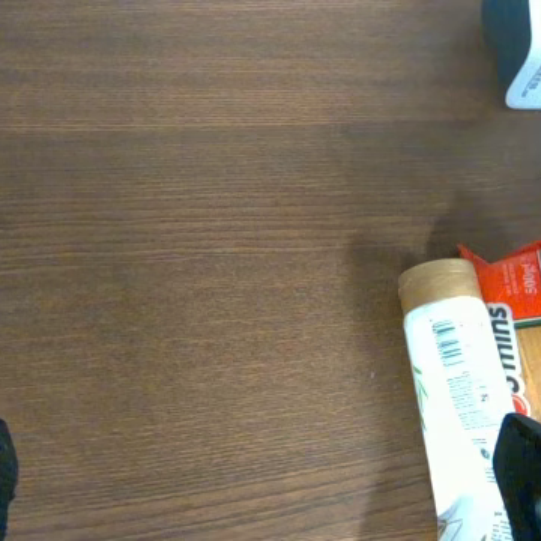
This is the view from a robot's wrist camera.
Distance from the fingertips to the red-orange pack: 10.3 in.
